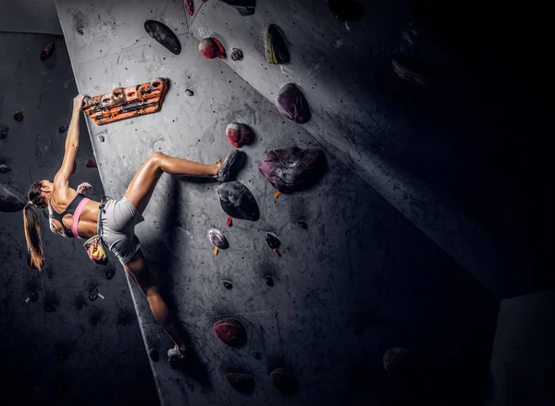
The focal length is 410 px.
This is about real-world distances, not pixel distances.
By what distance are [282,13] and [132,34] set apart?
115 cm

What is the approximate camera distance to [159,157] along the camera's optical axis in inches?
106

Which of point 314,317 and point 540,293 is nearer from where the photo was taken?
point 540,293

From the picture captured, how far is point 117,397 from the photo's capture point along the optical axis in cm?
429

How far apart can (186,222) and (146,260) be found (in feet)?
1.46

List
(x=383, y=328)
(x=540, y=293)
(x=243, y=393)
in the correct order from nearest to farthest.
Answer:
(x=540, y=293), (x=383, y=328), (x=243, y=393)

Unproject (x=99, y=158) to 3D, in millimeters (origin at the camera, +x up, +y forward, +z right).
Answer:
(322, 2994, -1290)

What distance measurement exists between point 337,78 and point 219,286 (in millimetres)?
1643

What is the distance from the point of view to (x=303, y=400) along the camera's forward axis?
2.90 meters

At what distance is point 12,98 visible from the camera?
361 centimetres

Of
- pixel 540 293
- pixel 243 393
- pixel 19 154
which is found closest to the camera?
pixel 540 293

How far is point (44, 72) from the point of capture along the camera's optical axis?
3.66 meters

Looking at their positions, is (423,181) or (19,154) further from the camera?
(19,154)

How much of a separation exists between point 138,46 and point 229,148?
0.92 meters

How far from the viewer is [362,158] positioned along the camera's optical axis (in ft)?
7.91

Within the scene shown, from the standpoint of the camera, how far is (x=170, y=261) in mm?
3033

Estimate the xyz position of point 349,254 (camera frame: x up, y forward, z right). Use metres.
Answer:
(-0.32, 2.58, 0.45)

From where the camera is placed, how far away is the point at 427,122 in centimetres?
199

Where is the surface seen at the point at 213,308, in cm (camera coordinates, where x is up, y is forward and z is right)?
(-77, 301, -47)

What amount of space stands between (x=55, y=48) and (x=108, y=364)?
3.06 meters

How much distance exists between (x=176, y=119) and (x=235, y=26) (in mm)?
730

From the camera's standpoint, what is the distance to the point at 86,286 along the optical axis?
3918 mm
